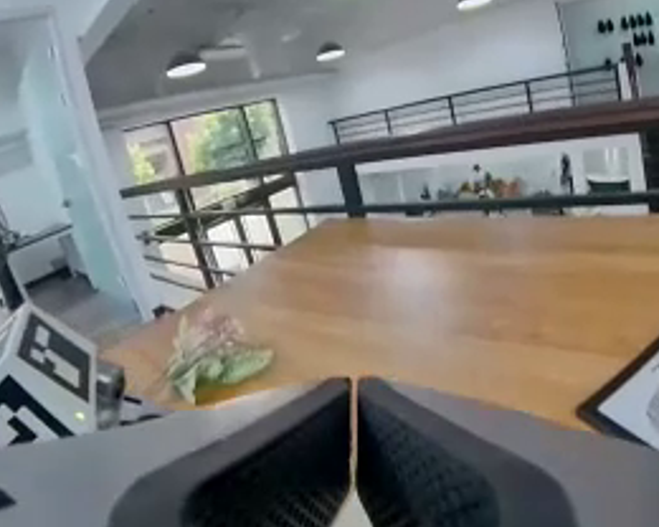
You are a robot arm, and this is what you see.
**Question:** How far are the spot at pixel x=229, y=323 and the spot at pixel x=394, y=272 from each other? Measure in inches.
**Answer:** ~14.1 inches

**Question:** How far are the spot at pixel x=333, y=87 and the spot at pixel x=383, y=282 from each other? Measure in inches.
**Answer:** ~290.3 inches

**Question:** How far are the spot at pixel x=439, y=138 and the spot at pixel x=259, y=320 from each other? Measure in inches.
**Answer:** ~27.5 inches

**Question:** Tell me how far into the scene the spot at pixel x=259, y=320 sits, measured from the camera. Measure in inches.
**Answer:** ~29.7 inches

